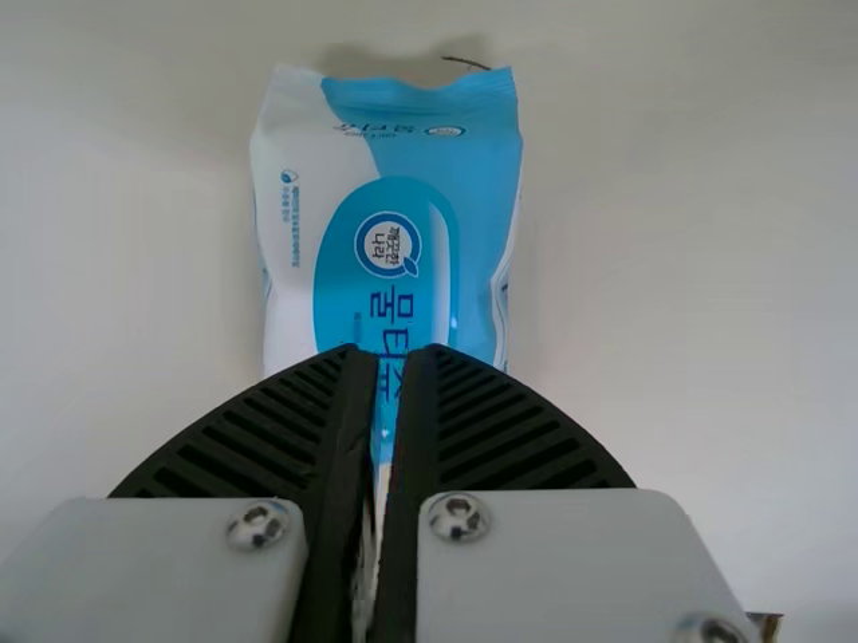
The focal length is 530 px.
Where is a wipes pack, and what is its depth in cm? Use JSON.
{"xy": [385, 180], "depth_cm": 15.0}
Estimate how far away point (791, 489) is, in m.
0.24
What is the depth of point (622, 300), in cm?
21.3
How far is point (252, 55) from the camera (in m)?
0.18
